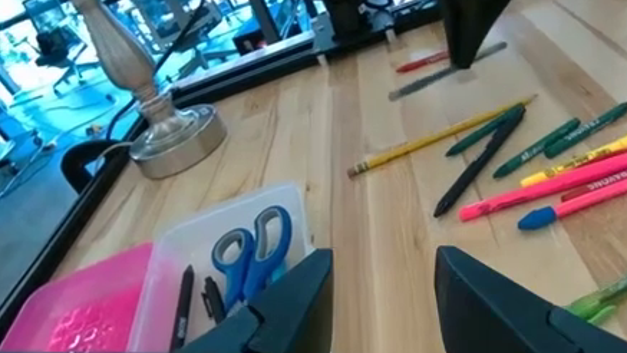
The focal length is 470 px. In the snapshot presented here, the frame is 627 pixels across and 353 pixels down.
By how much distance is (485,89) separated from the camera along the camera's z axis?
46.6 cm

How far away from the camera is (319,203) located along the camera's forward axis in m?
0.425

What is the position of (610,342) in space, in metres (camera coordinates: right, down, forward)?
(0.040, 0.023, 0.059)

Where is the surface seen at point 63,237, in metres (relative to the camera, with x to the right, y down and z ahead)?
(-0.286, 0.071, 0.551)

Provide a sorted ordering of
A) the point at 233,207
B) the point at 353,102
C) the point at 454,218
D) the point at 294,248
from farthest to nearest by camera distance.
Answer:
the point at 353,102 > the point at 233,207 > the point at 294,248 > the point at 454,218

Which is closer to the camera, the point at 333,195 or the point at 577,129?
the point at 577,129

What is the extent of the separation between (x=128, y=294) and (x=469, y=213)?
11.74 inches

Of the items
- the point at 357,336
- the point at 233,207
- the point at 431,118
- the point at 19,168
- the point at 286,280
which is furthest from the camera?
the point at 19,168

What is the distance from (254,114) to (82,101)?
3609 mm

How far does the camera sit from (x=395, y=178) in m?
0.406

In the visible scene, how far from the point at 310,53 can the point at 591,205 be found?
19.42 inches

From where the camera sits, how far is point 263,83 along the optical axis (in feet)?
2.415

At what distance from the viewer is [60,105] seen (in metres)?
3.808

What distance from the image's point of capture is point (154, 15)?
354.2cm

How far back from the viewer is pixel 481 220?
32.5cm

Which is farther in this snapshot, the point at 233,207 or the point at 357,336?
the point at 233,207

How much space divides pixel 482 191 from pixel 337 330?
0.153 metres

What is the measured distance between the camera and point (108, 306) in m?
0.414

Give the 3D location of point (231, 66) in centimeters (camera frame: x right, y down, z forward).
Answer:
(-13.8, -18.7, 81.0)

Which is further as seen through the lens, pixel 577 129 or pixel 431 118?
pixel 431 118

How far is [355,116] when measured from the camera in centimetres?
52.9

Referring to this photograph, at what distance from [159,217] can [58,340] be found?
0.160 meters

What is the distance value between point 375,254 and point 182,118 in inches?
14.78
